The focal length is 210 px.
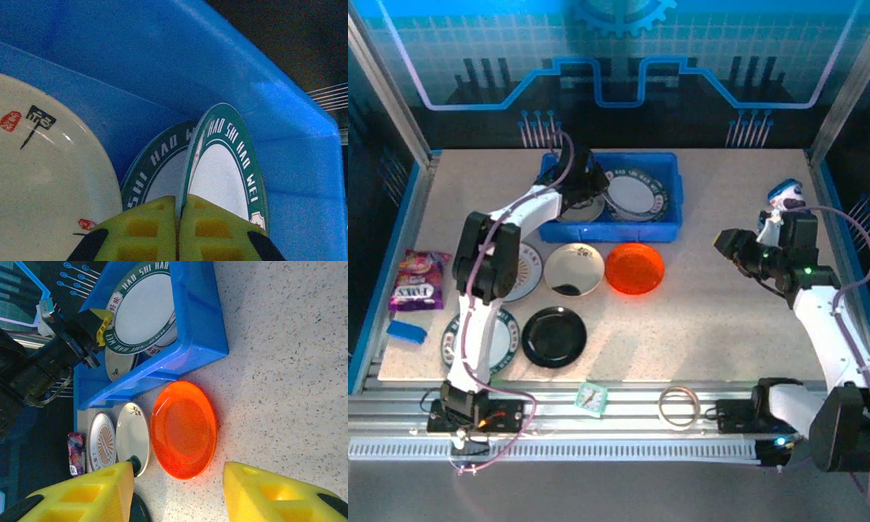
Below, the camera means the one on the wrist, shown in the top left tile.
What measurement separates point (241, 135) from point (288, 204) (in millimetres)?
105

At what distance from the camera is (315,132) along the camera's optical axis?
20.8cm

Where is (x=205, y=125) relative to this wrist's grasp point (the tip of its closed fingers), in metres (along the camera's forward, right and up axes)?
(0.028, 0.017, 0.037)

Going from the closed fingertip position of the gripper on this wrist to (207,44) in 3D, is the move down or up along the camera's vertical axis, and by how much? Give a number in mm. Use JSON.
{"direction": "up", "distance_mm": 77}

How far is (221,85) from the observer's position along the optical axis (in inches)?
5.67

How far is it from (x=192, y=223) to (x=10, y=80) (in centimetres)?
9.9

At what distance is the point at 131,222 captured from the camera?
0.226 ft

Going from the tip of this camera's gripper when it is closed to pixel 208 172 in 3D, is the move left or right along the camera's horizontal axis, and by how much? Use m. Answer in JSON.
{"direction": "right", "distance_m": 0.024}

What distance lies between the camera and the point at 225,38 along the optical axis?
10.3cm

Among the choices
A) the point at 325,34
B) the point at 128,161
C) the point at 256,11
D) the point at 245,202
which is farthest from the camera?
the point at 325,34

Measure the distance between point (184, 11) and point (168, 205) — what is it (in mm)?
80

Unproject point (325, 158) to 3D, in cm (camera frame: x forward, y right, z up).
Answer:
(20.6, 15.0, -2.8)

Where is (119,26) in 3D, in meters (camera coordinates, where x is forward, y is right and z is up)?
(0.100, -0.026, 0.049)

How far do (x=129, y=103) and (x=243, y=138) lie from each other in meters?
0.102

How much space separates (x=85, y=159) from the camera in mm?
118

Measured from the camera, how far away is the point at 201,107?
0.595 ft

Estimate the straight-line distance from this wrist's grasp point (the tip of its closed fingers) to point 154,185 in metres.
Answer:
0.063

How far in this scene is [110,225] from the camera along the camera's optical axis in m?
0.065

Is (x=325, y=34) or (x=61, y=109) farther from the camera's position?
(x=325, y=34)

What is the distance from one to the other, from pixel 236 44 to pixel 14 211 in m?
0.145

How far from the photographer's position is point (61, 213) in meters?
0.123

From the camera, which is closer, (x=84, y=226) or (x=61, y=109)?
(x=61, y=109)

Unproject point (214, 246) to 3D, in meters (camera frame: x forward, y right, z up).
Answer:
(0.057, 0.011, -0.032)

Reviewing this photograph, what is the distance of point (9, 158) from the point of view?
4.34 inches

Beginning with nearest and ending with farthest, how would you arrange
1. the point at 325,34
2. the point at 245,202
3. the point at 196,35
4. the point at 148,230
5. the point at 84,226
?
the point at 148,230 → the point at 196,35 → the point at 84,226 → the point at 245,202 → the point at 325,34

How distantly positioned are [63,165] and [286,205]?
0.218 metres

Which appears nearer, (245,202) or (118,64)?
(118,64)
